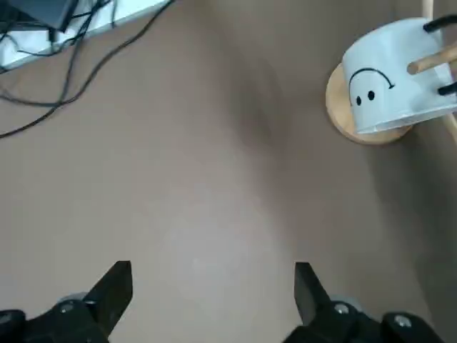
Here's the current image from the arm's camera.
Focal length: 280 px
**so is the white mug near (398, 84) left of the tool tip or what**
no

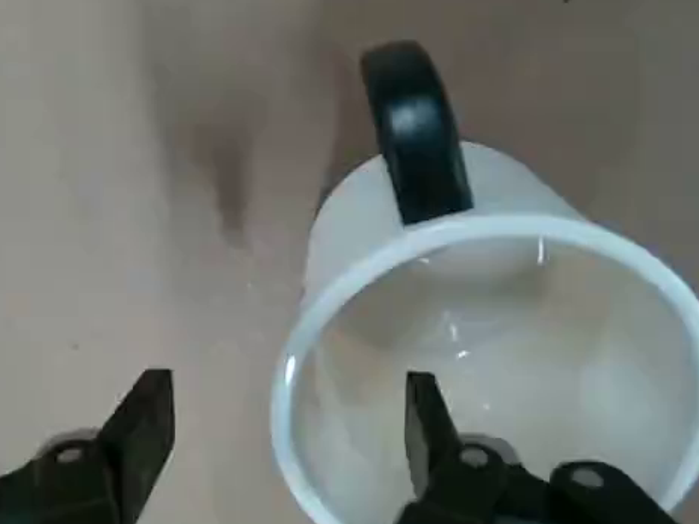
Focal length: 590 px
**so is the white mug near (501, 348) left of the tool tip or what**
no

